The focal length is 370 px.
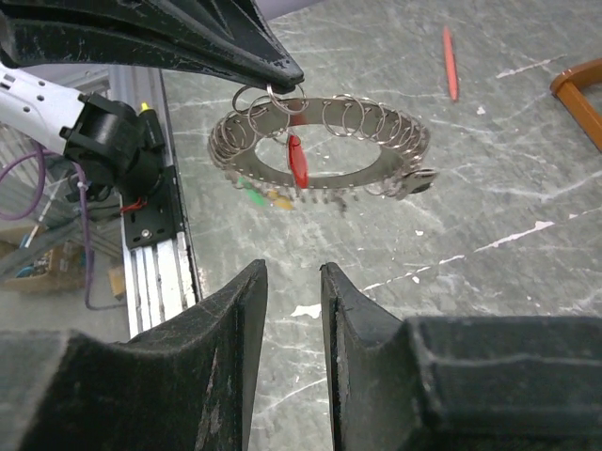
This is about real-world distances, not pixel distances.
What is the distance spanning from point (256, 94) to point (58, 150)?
29.0 centimetres

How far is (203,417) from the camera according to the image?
76mm

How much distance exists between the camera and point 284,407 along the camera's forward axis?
40.0 cm

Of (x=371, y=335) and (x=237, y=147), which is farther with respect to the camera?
(x=237, y=147)

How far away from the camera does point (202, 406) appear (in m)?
0.075

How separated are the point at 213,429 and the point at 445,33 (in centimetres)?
64.5

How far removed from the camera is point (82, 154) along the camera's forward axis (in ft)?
1.339

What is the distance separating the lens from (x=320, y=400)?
39.5 centimetres

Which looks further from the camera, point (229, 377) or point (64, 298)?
point (64, 298)

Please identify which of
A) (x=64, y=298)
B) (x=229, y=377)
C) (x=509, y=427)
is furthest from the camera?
(x=64, y=298)

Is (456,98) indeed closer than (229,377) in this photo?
No

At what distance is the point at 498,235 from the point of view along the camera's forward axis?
43.8 cm

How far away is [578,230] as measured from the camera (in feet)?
1.395

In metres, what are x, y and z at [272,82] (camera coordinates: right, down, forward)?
(-0.018, -0.070, 0.183)

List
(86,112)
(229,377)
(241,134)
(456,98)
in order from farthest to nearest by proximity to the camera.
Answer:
(456,98), (86,112), (241,134), (229,377)

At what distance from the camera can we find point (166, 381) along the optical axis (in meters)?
0.057

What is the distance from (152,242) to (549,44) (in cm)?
63.6

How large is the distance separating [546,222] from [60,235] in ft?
3.823

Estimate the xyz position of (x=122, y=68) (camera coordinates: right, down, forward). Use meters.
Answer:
(-0.330, -0.276, 0.653)

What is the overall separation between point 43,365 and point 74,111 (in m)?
0.449

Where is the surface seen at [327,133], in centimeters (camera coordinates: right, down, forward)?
(2.8, -12.8, 53.3)

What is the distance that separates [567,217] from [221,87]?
20.68 inches

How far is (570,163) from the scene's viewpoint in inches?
18.08
